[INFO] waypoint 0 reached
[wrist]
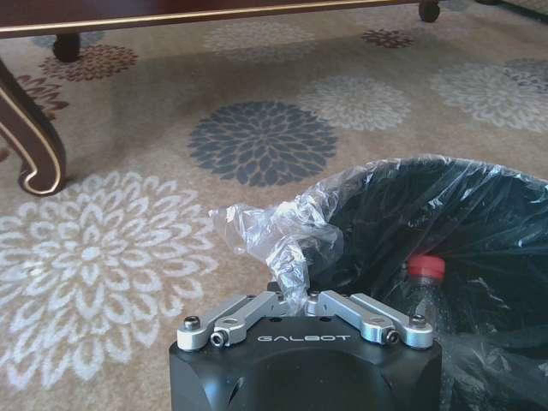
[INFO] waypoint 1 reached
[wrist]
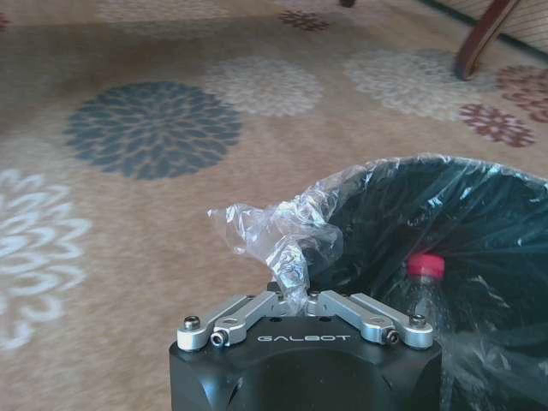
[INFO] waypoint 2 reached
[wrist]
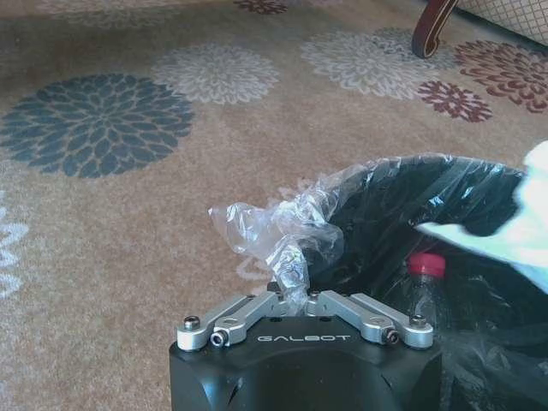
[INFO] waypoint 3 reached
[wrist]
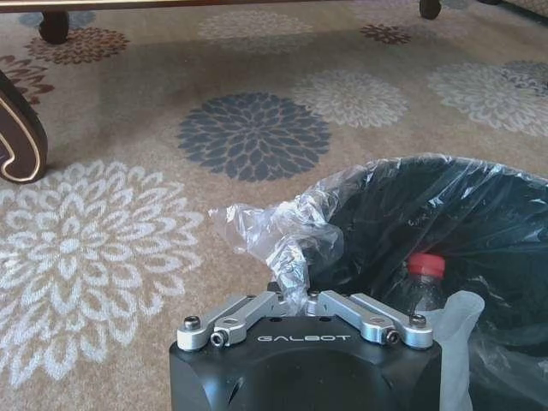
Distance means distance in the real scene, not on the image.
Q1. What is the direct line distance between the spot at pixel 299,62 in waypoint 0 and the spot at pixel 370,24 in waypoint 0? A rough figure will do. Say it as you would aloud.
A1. five hundred forty-nine millimetres

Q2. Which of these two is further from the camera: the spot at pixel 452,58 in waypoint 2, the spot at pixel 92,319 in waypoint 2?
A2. the spot at pixel 452,58 in waypoint 2

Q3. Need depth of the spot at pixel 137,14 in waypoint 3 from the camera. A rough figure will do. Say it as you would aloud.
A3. one thousand three hundred twenty-two millimetres

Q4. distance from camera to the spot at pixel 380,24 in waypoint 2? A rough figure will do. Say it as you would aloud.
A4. one thousand three hundred twelve millimetres

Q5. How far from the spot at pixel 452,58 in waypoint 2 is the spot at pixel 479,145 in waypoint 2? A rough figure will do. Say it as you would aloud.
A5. five hundred eighteen millimetres

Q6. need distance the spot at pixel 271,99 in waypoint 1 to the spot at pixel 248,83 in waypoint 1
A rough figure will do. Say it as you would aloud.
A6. ninety-eight millimetres

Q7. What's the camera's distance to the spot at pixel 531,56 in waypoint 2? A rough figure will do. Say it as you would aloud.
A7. one thousand two hundred ninety-two millimetres

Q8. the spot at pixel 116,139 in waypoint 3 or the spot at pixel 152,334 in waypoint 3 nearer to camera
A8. the spot at pixel 152,334 in waypoint 3

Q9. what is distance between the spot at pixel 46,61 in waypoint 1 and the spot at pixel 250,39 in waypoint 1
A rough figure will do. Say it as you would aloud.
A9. six hundred eight millimetres

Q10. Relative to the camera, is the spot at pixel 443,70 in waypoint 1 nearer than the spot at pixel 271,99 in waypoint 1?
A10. no

